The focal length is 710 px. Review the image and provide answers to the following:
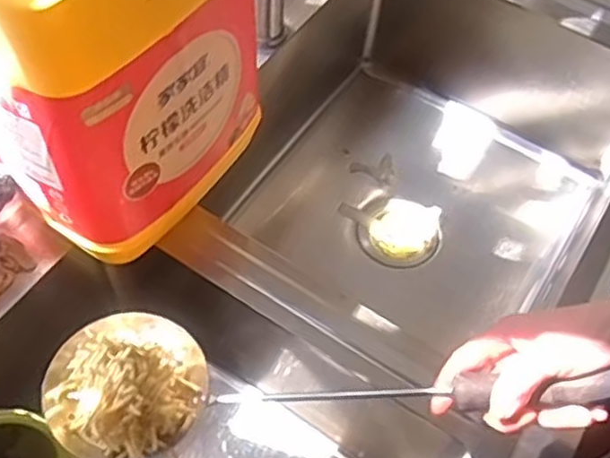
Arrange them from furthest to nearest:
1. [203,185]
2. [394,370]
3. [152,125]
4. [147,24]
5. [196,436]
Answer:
[196,436] > [203,185] > [394,370] > [152,125] > [147,24]

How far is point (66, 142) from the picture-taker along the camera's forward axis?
49.8 centimetres

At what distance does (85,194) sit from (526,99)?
0.734m

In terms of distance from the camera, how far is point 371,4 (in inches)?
40.01

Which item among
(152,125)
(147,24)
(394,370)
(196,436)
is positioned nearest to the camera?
(147,24)

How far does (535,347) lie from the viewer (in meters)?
0.426

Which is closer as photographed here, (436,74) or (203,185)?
(203,185)

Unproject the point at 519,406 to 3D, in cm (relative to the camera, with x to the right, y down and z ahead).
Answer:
(12.8, 10.5, 42.2)

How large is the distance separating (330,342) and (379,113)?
19.83 inches

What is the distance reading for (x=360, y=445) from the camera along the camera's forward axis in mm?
785

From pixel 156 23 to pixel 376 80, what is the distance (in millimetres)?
611

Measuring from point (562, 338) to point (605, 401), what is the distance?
44 mm

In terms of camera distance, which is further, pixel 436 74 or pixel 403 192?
pixel 436 74

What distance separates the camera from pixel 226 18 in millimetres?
565

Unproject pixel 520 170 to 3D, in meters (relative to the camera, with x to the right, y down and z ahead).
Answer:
(0.302, -0.082, 0.995)

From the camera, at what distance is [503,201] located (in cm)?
97.5

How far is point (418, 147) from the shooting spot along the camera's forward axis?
102.3cm

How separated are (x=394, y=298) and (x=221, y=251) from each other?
0.996ft

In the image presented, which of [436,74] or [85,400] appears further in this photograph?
[436,74]

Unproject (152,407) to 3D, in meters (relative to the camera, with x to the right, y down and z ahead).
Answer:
(-0.114, 0.133, 0.526)

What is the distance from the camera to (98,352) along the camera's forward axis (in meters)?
0.532

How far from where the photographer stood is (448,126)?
3.379 feet

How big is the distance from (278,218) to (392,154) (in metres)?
0.201
